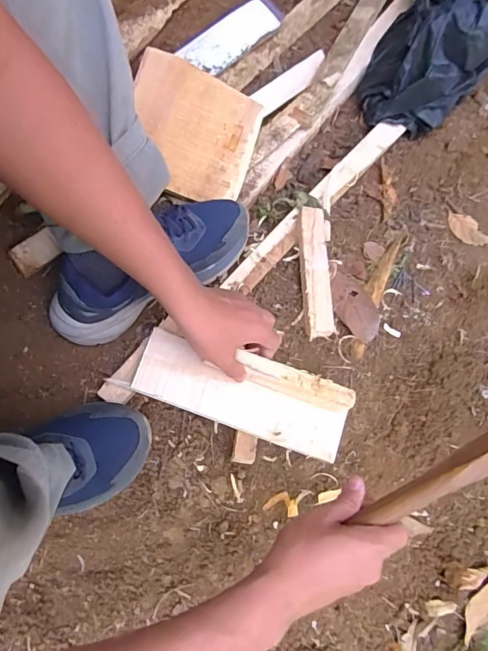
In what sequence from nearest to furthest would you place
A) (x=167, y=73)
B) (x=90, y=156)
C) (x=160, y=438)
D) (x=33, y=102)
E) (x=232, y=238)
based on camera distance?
1. (x=33, y=102)
2. (x=90, y=156)
3. (x=160, y=438)
4. (x=232, y=238)
5. (x=167, y=73)

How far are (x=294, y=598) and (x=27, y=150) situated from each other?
1.254 feet

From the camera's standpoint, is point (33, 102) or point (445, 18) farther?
point (445, 18)

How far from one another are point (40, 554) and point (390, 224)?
676mm

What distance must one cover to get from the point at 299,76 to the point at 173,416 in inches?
23.45

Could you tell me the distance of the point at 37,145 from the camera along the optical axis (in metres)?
0.31

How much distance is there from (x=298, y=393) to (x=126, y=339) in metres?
0.24

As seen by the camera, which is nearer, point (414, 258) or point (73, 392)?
point (73, 392)

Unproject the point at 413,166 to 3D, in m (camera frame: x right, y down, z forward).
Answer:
(0.264, -0.244, 0.784)

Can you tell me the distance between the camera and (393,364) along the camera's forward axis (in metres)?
0.65

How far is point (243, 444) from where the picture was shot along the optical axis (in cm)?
52.9

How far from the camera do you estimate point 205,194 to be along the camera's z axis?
0.67 metres

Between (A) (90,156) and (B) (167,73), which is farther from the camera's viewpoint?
(B) (167,73)

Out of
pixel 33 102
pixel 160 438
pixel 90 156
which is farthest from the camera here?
pixel 160 438

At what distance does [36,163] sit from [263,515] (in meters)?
0.46

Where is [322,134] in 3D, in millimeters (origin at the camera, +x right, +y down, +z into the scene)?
(118, -301, 785)

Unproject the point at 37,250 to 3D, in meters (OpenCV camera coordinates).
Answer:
(-0.273, -0.091, 0.556)

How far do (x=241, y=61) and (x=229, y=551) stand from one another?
750 mm

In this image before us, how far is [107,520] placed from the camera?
49.2cm

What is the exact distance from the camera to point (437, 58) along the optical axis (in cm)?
69.6

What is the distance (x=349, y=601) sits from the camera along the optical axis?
0.64 meters

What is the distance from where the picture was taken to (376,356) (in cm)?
65.0

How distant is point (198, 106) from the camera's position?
0.70 meters
